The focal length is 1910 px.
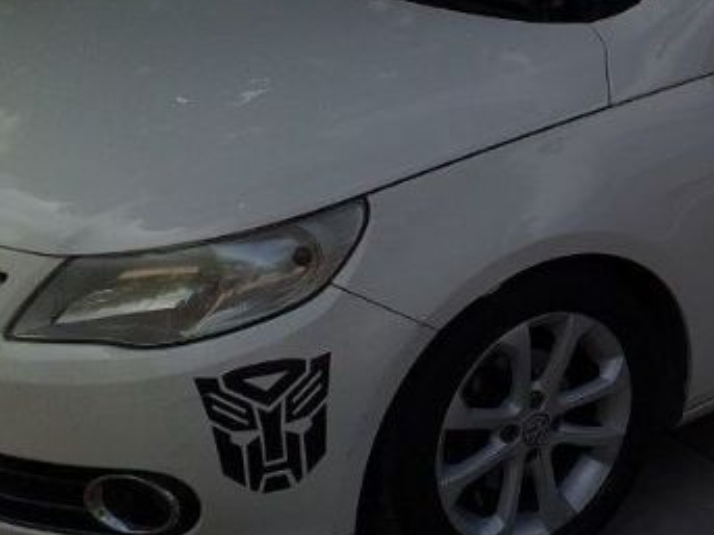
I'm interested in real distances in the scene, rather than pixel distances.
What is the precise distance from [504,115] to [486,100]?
5cm

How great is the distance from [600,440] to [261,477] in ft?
2.75

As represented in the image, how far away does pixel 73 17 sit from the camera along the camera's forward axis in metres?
4.28

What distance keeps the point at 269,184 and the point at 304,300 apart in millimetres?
232

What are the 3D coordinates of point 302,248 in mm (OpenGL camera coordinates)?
(-98, 34, -3458)

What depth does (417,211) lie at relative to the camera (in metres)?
3.54

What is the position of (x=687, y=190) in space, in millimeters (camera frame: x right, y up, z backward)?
(680, 158, -3902)

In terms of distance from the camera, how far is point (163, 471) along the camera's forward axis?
3.45 metres

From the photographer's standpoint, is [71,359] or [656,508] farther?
[656,508]

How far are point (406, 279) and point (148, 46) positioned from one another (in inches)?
35.9

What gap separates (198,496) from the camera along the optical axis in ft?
11.4

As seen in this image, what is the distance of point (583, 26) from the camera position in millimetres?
3946

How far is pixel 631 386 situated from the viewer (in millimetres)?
3985

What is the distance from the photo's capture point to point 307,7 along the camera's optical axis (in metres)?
4.17

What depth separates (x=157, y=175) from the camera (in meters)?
3.52

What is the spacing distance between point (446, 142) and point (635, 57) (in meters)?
0.52

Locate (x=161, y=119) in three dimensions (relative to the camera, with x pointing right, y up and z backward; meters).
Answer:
(-0.38, 0.29, -3.70)

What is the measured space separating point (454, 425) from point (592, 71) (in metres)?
0.77

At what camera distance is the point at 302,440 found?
3.47 meters

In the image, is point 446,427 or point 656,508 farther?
point 656,508
